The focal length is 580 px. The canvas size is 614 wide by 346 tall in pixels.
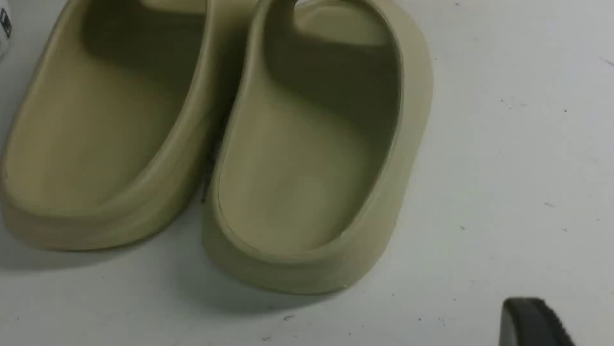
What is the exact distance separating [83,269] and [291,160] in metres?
0.108

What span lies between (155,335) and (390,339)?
96mm

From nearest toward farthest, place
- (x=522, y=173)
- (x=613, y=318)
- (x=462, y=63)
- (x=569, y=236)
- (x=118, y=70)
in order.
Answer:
(x=613, y=318) < (x=569, y=236) < (x=522, y=173) < (x=118, y=70) < (x=462, y=63)

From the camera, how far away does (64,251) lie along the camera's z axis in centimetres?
27.9

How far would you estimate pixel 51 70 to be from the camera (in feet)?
1.058

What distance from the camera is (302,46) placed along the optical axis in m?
0.343

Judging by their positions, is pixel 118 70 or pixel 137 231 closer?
pixel 137 231

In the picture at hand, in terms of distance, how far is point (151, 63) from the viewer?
0.354 m

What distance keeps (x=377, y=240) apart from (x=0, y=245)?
6.94 inches

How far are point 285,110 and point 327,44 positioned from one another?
0.181 feet

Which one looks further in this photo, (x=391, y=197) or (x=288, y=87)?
(x=288, y=87)

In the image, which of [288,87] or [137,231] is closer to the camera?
[137,231]

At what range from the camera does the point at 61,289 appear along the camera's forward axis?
0.263 meters

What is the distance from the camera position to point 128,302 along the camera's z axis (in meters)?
0.256

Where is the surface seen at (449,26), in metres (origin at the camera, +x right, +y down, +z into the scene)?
(0.105, -0.108, 0.432)

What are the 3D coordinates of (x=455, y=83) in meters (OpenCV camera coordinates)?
(0.096, -0.058, 0.375)

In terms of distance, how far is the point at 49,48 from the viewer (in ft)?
1.068

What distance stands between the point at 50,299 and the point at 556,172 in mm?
255

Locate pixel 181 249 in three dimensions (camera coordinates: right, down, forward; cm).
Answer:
(-5.9, 3.6, 27.8)

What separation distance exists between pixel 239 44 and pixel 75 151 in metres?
0.101

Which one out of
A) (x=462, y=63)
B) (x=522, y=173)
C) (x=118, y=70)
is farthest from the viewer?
(x=462, y=63)

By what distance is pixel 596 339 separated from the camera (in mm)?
230

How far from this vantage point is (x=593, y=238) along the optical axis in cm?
27.1
